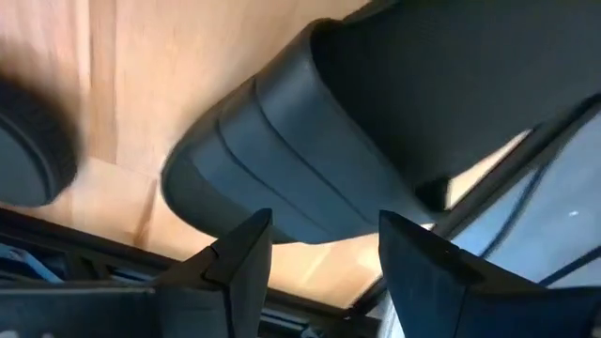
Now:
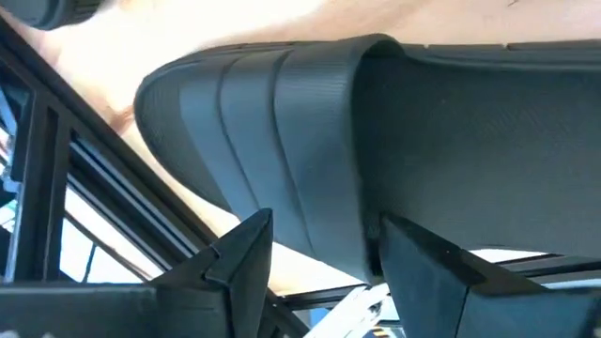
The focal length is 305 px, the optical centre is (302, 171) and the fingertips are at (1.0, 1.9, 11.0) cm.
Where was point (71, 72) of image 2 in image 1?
[87, 224]
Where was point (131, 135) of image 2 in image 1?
[154, 241]
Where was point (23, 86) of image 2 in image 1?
[57, 253]
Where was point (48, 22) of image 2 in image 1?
[51, 196]
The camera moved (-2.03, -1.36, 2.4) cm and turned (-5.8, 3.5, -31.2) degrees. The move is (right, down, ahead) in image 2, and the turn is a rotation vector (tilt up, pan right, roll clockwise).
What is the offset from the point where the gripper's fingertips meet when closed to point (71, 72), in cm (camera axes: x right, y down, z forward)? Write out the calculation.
In image 1: (87, 224)
Lens distortion: small
Without the rotation = (87, 224) rotated by (5.8, -3.5, 31.2) degrees = (69, 66)
Parallax in y = 66 - 72 = -6 px, too small to triangulate
Depth ≈ 20.1 cm
Right of the camera ≈ -15.5 cm
Down from the camera ≈ -6.6 cm
From the fingertips = (right, down, depth) - fingertips = (-15.5, -6.6, 20.1) - (1.0, 1.9, 11.0) = (-16.5, -8.5, 9.1) cm
Would the fingertips close on that exact spot? no
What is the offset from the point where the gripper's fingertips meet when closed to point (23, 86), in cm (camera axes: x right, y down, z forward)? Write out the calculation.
In image 1: (57, 253)
Lens distortion: small
Without the rotation = (57, 253) rotated by (5.8, -3.5, 31.2) degrees = (26, 76)
Parallax in y = 76 - 86 = -10 px
Pixels from centre = 76 - 171 = -95 px
Depth = (focal length × move down - pixels from centre × move ahead) / parallax = (305 × (-1.36) - (-95) × 2.4) / (-10) = (-414.8 - (-228)) / (-10) = -186.8 / (-10) = 18.7 cm
Right of the camera ≈ -17.3 cm
Down from the camera ≈ -5.3 cm
From the fingertips = (right, down, depth) - fingertips = (-17.3, -5.3, 18.7) - (1.0, 1.9, 11.0) = (-18.3, -7.2, 7.7) cm
Would the fingertips close on that exact spot? no
